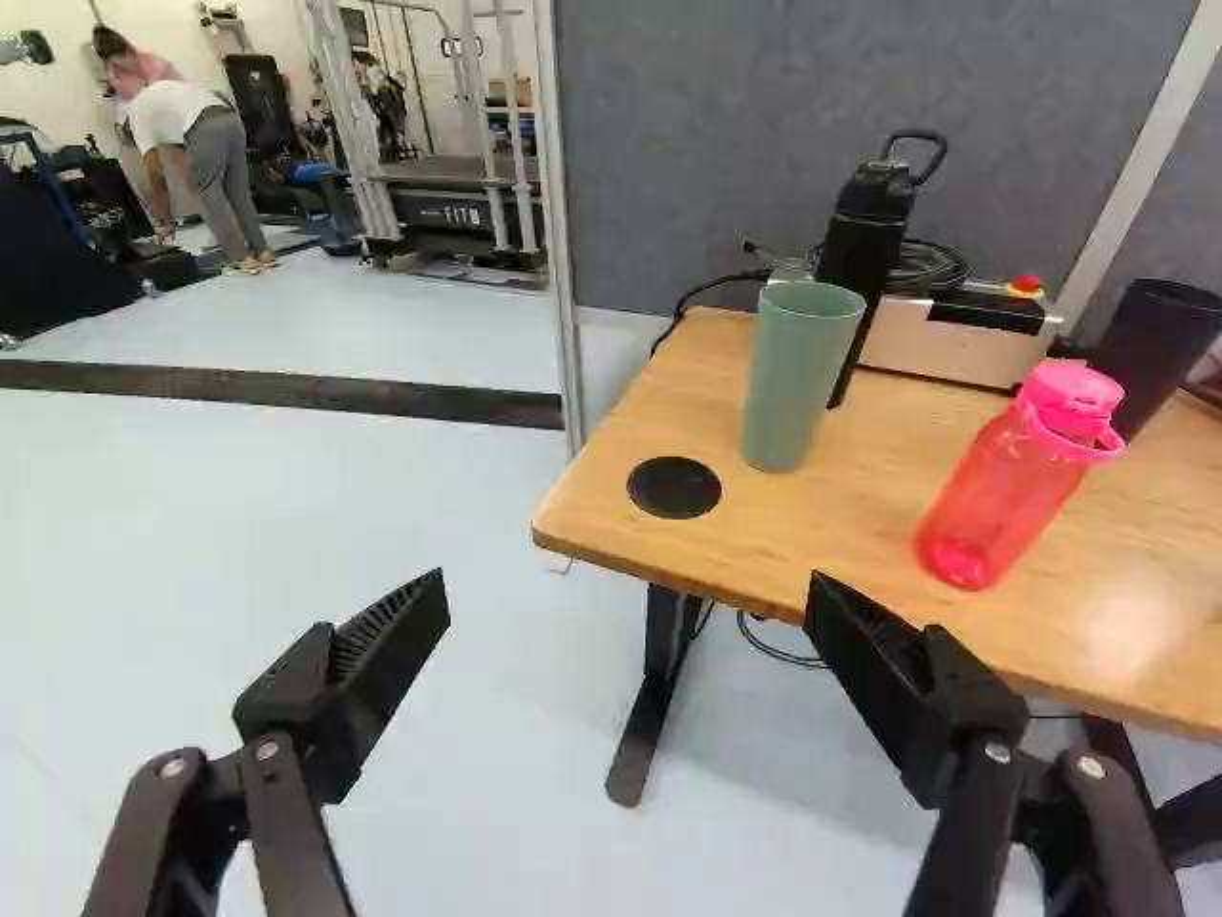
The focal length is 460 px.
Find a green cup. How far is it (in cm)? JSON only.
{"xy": [808, 319], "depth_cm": 35.9}
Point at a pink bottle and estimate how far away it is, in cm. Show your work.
Location: (1028, 459)
Endpoints: (925, 569), (1109, 377)
Apparent size = sqrt((1109 - 925)^2 + (569 - 377)^2) = 266 px
Actual size: about 17.5 cm
Depth = focal length * actual size / apparent size = 460 * 17.5 / 266 = 30.3 cm
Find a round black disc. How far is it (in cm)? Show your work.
Location: (673, 488)
Endpoints: (629, 488), (720, 488)
Apparent size = 720 - 629 = 91 px
Actual size: about 9.1 cm
Depth = focal length * actual size / apparent size = 460 * 9.1 / 91 = 46.0 cm
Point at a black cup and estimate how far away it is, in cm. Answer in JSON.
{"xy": [1135, 342], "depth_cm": 43.2}
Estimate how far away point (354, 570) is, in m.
1.224
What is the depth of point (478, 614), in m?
1.122
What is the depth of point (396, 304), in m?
2.743
